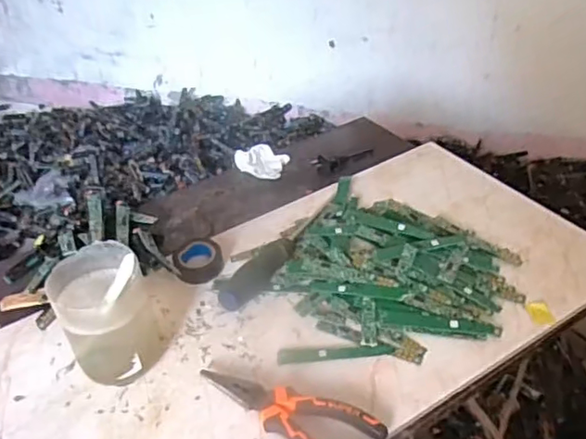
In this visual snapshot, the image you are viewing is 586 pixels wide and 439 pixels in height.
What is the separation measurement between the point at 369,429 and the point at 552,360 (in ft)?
2.248

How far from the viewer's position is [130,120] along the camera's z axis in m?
1.571

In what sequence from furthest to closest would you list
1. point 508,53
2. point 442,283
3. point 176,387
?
point 508,53
point 442,283
point 176,387

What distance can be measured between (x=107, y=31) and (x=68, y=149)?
0.343 m

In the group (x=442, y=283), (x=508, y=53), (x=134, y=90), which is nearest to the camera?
(x=442, y=283)

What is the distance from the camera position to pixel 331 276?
1.845 feet

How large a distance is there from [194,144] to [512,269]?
1.031 metres

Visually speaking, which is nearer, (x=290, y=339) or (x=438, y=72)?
(x=290, y=339)

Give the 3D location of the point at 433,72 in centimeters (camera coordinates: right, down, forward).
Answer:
(32.4, -34.0, 132.7)

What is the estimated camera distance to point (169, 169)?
55.85 inches

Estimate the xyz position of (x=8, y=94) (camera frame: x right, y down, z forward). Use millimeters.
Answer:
(-893, -395, 1745)

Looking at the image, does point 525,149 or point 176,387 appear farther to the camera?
point 525,149

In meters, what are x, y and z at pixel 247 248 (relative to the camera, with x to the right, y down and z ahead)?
(-0.050, 0.032, 0.612)

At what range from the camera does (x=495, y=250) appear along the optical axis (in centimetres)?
59.1

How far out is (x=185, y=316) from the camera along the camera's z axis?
54.3cm

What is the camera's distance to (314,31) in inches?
53.85

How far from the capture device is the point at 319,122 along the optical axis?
1.490m

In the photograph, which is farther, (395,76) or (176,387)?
(395,76)

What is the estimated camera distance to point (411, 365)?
1.627 feet

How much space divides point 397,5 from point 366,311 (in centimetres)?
92.5

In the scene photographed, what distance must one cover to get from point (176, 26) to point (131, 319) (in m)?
1.177

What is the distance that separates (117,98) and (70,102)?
0.533 ft

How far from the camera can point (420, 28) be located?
1268 mm
